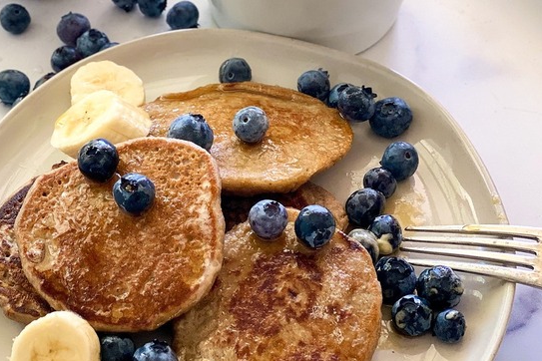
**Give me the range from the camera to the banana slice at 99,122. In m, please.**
0.423 m

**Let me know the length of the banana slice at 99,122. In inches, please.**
1.4 in

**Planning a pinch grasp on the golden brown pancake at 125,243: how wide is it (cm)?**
7.0 cm

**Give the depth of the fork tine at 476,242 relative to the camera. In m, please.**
0.402 m

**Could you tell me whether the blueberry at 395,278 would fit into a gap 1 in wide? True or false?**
True

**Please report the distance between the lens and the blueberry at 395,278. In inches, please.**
15.4 in

